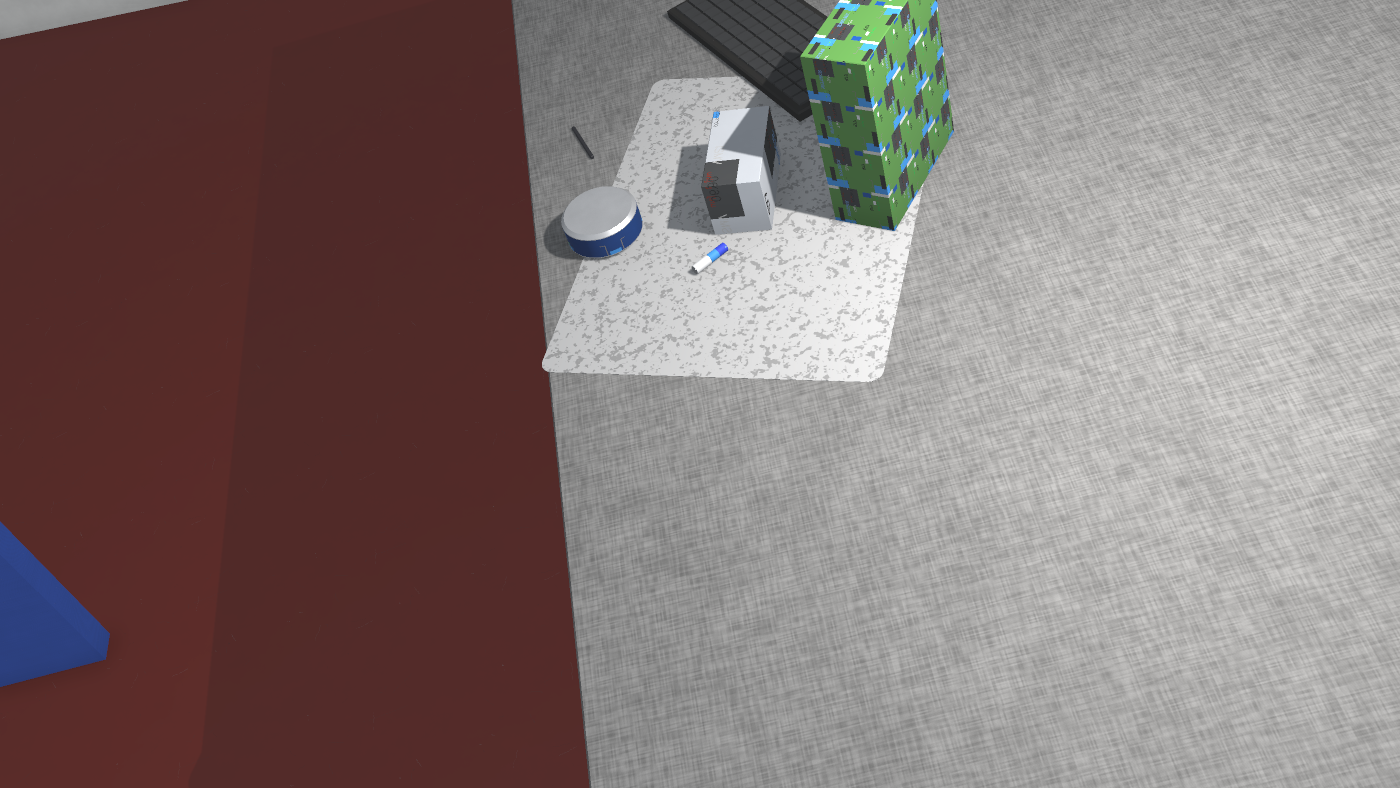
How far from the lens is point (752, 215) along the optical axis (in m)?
1.560

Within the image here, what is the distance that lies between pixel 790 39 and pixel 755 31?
51 millimetres

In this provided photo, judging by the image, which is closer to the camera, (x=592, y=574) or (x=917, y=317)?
(x=592, y=574)

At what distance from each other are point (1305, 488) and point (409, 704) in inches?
62.76

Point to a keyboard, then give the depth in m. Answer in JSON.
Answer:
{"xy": [758, 42], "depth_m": 1.771}

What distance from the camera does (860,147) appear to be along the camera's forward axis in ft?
4.785

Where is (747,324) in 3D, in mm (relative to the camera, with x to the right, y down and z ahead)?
(48, -70, 1489)

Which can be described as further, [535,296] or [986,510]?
[535,296]

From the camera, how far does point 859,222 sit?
1544mm

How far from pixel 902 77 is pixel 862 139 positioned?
0.074m

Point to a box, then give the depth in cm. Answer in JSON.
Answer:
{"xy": [878, 105], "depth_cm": 142.1}

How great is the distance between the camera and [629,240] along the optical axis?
1.599m

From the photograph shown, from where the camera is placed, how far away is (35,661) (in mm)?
2589

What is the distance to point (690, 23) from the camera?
1.836 metres

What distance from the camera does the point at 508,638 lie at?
2447mm

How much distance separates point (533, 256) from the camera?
10.074 feet

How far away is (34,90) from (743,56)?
115.70 inches

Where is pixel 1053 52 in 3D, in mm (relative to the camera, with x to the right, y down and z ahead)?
(397, -383, 1659)

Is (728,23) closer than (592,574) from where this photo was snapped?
No
